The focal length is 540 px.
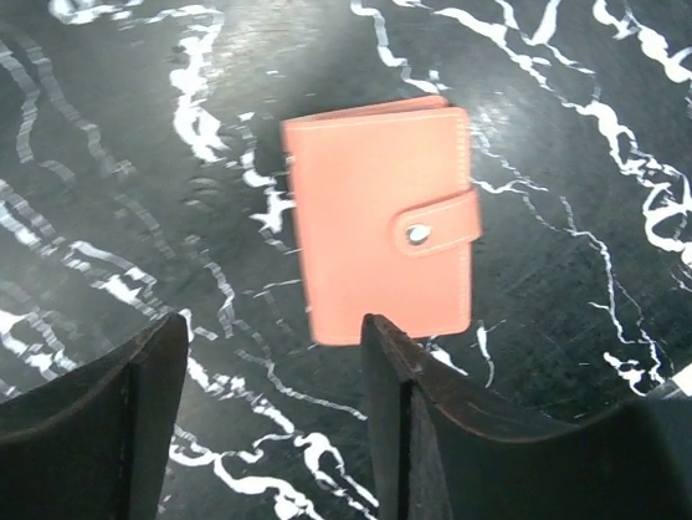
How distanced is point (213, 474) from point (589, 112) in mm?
273

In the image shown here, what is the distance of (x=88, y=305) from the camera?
0.878ft

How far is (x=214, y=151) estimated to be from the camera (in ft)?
0.801

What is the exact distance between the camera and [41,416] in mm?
74

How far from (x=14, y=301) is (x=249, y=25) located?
0.600ft

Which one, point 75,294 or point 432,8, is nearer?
point 432,8

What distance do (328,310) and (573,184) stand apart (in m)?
0.128

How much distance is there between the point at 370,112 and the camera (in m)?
0.233

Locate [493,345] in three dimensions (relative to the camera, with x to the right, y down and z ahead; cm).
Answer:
(7.6, 4.4, 28.7)

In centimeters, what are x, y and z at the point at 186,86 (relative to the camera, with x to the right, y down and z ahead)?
(-7.1, -7.7, 23.4)

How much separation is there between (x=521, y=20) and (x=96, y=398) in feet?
0.736

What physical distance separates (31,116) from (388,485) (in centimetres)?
22.7

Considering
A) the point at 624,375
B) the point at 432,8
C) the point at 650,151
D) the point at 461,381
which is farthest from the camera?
the point at 624,375

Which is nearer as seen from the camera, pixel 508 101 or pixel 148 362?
pixel 148 362

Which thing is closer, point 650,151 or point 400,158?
point 400,158

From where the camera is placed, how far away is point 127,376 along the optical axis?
94 millimetres

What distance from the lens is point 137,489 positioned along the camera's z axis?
0.304 ft

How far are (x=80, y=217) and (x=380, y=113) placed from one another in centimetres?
15.1

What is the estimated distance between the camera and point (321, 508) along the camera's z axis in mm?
321

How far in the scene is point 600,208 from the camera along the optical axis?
264 millimetres

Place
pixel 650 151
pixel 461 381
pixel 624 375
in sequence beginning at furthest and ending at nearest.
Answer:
pixel 624 375
pixel 650 151
pixel 461 381

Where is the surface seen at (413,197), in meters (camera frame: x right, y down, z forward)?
(0.029, -0.027, 0.240)

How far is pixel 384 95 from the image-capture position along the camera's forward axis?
0.240 m
